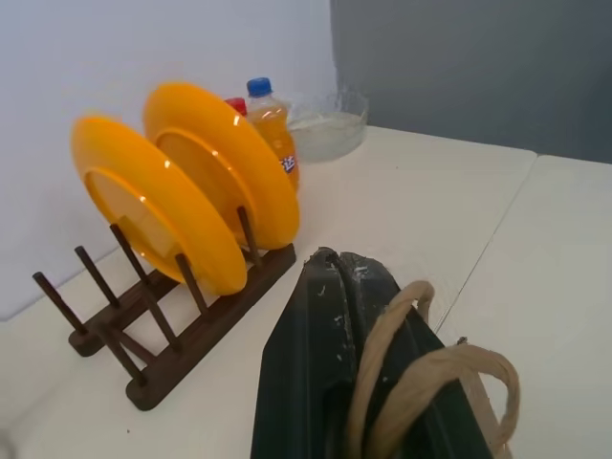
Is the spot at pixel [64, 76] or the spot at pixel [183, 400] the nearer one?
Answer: the spot at pixel [183, 400]
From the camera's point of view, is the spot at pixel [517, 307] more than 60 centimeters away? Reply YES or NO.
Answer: NO
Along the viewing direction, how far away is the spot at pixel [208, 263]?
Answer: 28.6 centimeters
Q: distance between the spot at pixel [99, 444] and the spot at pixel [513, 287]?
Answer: 36.4 centimeters
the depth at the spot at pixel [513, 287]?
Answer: 33.7 centimeters
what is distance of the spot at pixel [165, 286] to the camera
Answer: 39.4 centimeters
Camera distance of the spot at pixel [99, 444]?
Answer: 28.5 centimeters
